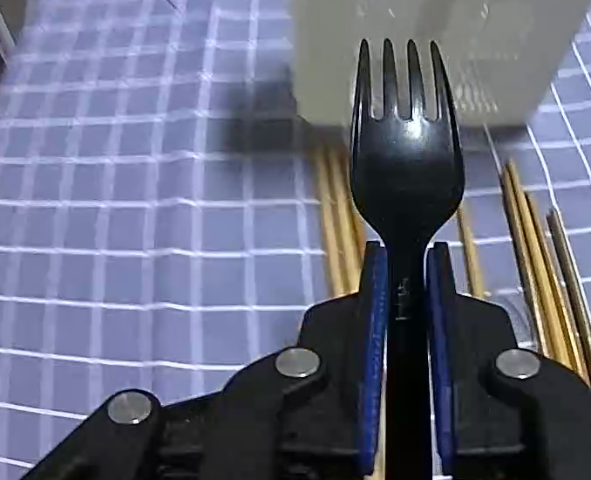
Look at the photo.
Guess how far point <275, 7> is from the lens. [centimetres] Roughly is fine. 33
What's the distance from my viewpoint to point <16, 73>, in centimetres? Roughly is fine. 32
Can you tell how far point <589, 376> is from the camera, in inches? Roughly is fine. 9
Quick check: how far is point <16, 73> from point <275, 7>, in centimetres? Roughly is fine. 19
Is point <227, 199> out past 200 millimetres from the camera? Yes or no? Yes.
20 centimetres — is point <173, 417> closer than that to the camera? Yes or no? Yes.
